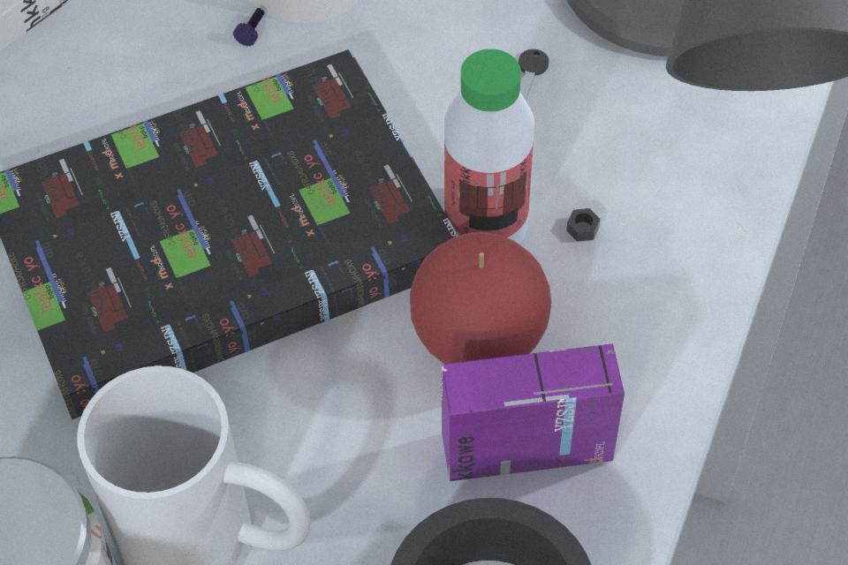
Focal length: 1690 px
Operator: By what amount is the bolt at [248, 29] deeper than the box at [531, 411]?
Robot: 8.0 in
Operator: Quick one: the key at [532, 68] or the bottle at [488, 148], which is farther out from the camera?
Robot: the key
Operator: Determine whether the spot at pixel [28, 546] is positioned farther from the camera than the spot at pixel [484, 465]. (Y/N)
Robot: N
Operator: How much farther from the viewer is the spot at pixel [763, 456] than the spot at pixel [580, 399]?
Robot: 41.0 in
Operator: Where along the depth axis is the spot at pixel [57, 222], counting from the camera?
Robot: 36.2 in
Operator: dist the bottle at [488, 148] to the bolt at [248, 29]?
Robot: 8.8 in
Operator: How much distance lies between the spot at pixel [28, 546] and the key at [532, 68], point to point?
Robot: 17.1 in
